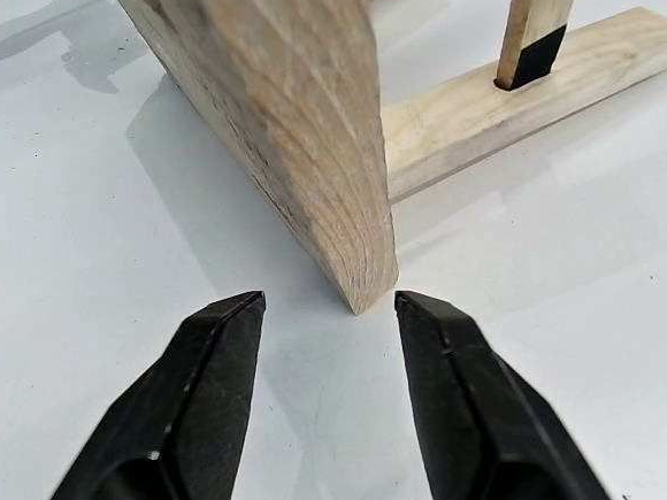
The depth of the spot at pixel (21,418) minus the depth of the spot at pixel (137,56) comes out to -0.143 meters.
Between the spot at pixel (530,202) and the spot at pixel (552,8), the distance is 0.079 meters.
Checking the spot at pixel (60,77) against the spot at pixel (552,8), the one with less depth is the spot at pixel (552,8).
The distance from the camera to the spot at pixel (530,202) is 0.172 meters.
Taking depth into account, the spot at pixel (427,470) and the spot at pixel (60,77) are 0.375 meters apart.
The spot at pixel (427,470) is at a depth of 0.072 meters.
